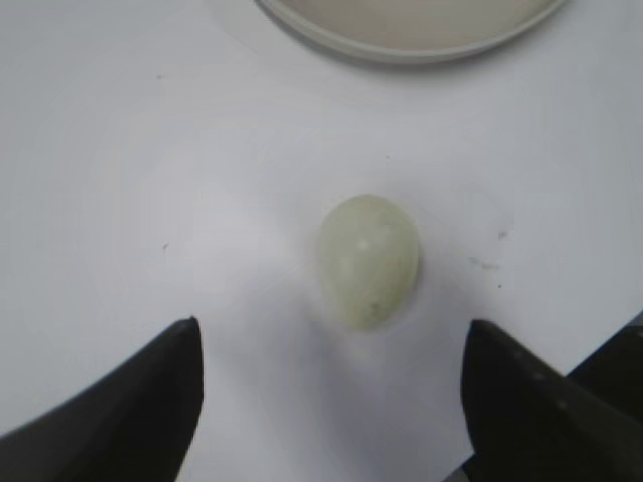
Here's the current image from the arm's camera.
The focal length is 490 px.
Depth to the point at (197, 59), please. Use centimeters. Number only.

24.0

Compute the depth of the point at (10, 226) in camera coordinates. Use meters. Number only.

0.223

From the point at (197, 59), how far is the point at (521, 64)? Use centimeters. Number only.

16.1

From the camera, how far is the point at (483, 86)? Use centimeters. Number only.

24.8

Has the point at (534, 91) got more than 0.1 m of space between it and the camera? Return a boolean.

True

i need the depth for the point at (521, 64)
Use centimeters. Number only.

25.0

